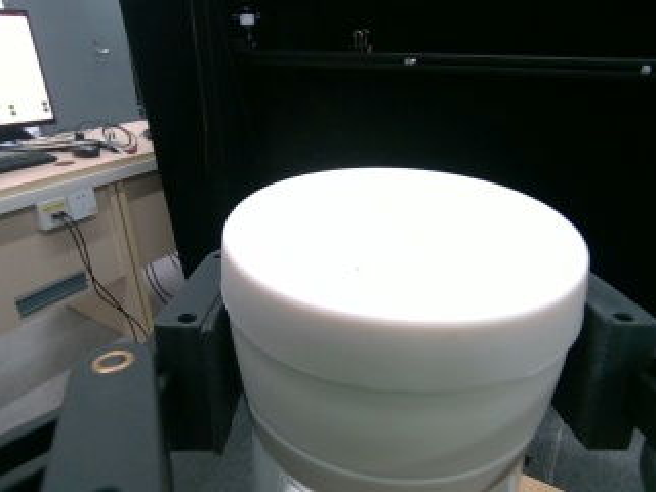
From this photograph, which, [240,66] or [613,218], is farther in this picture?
[240,66]

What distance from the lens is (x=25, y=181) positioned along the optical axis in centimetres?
121.8

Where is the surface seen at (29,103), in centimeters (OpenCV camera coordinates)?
(-94.5, -45.2, 141.7)

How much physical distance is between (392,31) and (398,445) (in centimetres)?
115.2

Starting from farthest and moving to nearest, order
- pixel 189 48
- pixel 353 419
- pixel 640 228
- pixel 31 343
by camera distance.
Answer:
pixel 31 343
pixel 189 48
pixel 640 228
pixel 353 419

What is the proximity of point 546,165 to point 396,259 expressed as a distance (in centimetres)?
105.7

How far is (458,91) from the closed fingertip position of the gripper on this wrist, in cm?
102.0

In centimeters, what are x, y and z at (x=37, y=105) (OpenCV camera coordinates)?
(-93.4, -45.2, 143.9)

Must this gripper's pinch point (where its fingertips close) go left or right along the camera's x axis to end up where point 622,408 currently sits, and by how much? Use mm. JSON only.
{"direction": "right", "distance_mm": 40}

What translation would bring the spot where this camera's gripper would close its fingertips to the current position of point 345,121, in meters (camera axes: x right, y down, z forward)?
(0.037, -0.344, 1.095)

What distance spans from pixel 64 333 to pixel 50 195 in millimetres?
780

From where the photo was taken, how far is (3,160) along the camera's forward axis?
1.332m

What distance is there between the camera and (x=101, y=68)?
3691 mm

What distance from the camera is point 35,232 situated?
1254mm

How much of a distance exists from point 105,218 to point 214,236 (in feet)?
1.124

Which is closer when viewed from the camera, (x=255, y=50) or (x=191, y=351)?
(x=191, y=351)

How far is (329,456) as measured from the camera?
0.068 m

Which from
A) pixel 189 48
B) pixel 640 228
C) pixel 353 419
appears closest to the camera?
pixel 353 419

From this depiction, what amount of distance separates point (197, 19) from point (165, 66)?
0.153 metres

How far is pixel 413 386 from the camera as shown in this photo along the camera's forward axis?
0.058 metres

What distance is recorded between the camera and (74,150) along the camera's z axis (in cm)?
144.3

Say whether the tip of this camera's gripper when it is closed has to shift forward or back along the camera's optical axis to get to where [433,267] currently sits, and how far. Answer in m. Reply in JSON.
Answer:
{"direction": "back", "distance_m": 0.048}

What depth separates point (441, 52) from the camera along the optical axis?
40.52 inches

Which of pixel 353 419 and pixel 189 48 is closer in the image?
pixel 353 419

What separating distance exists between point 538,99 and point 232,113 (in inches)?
32.43

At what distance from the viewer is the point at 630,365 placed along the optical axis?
0.073 meters

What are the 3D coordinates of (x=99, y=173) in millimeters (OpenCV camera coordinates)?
(-692, -220, 1356)
